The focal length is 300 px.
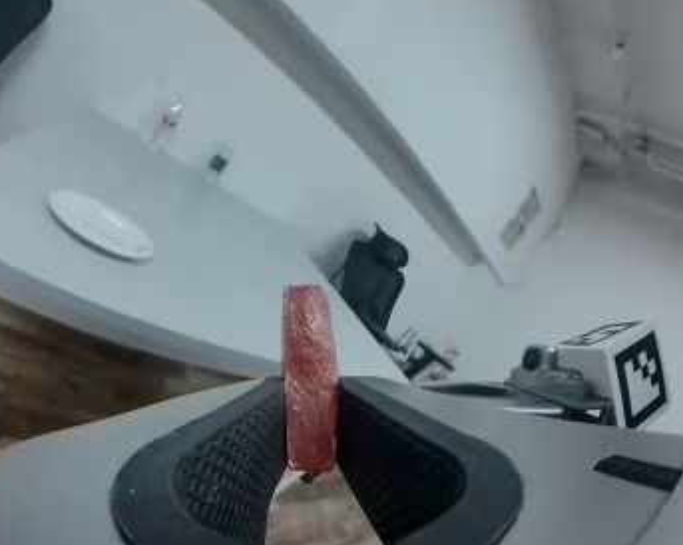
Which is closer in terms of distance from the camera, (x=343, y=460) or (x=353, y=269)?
(x=343, y=460)

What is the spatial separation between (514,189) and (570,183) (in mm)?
1280

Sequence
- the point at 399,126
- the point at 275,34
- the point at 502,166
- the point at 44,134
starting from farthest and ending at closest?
the point at 502,166 > the point at 399,126 > the point at 275,34 > the point at 44,134

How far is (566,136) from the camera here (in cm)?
230.4

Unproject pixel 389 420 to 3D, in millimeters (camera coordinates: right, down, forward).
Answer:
(15, 45, 88)

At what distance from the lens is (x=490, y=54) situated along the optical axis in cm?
140.4

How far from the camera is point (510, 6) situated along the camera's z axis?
50.68 inches

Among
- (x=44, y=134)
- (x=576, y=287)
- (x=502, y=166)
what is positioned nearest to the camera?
(x=44, y=134)

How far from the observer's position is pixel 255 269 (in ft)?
2.375

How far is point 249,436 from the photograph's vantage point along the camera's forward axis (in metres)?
0.084

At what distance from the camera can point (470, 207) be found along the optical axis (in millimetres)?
1997

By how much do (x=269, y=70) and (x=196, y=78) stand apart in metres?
0.308

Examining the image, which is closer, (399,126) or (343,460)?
(343,460)

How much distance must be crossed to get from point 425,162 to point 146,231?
1459mm

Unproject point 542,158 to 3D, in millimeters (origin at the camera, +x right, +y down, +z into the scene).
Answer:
(1728, -913, 2233)

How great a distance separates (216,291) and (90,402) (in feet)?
2.598

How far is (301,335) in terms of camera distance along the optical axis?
0.364 ft

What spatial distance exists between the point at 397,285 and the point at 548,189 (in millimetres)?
1983

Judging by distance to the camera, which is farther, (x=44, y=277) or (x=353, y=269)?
(x=353, y=269)

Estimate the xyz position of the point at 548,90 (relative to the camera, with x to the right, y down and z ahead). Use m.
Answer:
(1.620, -1.315, 1.838)

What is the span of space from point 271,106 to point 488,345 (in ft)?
9.697

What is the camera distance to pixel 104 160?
545mm

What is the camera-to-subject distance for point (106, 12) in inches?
24.56
